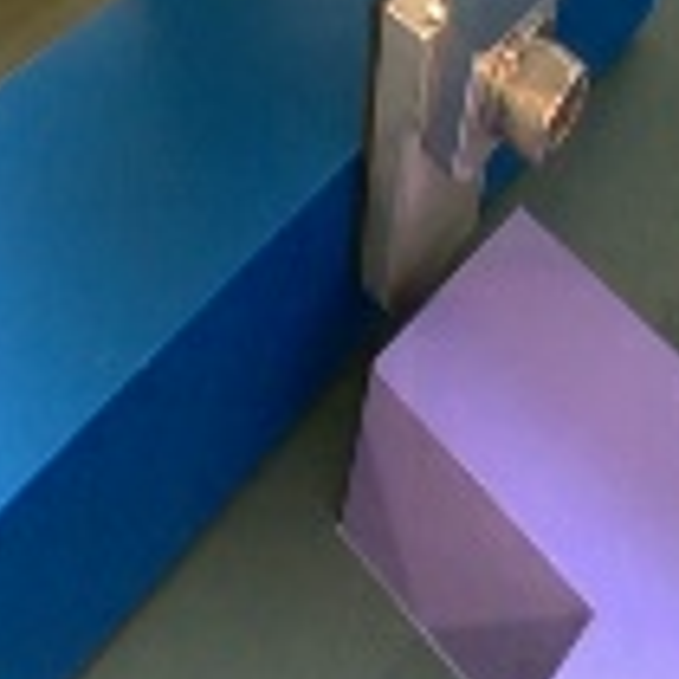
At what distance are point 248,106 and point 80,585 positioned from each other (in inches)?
1.88

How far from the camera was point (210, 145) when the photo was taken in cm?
12.0

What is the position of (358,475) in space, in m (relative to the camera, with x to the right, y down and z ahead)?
(0.002, 0.014, 0.136)

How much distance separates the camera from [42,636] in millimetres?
112

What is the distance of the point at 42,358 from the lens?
0.102 metres

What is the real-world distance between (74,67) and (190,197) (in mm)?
23

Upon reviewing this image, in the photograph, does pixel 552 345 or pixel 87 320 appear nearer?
pixel 87 320

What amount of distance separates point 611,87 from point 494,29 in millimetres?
93

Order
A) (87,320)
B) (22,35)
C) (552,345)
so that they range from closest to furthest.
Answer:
(87,320)
(552,345)
(22,35)

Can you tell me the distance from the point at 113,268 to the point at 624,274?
9.9 centimetres

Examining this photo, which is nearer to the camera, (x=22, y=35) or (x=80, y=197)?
(x=80, y=197)

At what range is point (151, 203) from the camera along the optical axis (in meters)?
0.115

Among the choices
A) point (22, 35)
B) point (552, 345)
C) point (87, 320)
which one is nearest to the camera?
point (87, 320)

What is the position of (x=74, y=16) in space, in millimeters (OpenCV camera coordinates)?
(-51, -47, 189)

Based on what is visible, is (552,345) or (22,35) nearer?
(552,345)

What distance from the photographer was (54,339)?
0.340 feet

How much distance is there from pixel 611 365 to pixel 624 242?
0.057 metres

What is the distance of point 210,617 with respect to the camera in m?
0.137

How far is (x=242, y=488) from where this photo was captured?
0.482ft

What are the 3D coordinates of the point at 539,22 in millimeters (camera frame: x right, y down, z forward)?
(23, -27, 118)

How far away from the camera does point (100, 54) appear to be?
0.415 feet

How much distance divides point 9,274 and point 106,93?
0.081 ft

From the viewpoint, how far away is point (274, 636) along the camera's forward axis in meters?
0.137
